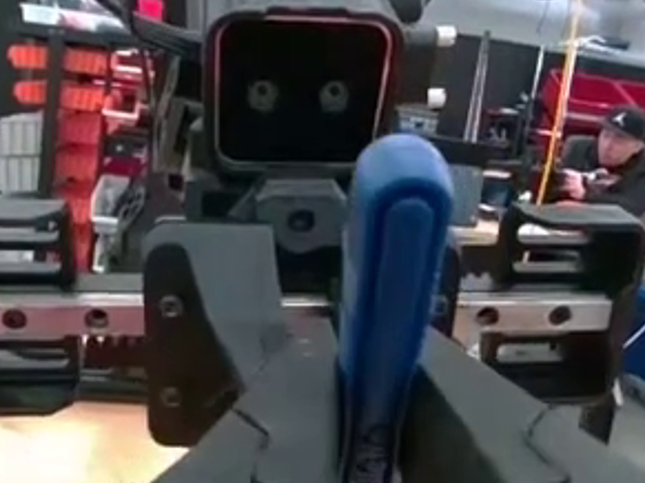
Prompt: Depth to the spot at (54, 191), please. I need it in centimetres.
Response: 248 centimetres.

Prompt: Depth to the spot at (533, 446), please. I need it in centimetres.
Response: 7 centimetres.

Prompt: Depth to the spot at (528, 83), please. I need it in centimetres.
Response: 509 centimetres.

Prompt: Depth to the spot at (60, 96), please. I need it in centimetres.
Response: 242 centimetres.

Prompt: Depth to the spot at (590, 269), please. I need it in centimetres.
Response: 20 centimetres.

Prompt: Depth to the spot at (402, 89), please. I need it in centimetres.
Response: 19 centimetres.

